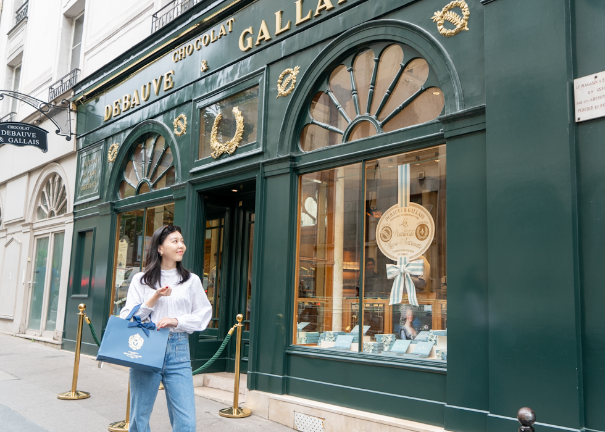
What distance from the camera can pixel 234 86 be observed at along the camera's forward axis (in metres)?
7.83

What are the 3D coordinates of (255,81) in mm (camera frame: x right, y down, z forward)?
(-676, -1930, 7473)

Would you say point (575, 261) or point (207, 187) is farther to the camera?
point (207, 187)

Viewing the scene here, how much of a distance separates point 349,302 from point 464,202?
1.90 meters

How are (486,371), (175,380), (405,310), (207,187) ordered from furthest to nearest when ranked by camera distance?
(207,187)
(405,310)
(486,371)
(175,380)

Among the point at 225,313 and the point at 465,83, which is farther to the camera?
the point at 225,313

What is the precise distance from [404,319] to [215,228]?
13.7ft

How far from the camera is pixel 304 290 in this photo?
649 cm

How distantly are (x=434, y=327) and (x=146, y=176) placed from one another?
6.53 m

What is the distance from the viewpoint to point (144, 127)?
387 inches

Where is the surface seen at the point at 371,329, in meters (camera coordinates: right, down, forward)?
(0.76, 1.25, 5.74)

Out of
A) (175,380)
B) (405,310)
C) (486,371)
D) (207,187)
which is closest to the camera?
(175,380)

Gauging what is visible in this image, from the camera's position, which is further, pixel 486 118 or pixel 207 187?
pixel 207 187

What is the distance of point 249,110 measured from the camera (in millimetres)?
7590

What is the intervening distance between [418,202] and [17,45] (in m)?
17.0

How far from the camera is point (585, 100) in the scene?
418 centimetres

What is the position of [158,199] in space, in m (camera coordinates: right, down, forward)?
(-2.54, -0.30, 9.20)

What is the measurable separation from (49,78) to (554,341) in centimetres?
1477

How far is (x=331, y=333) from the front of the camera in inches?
244

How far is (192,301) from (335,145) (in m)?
3.16

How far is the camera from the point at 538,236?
424 cm

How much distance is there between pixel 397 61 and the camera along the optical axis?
5.91 m

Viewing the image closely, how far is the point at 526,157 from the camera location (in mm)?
4406
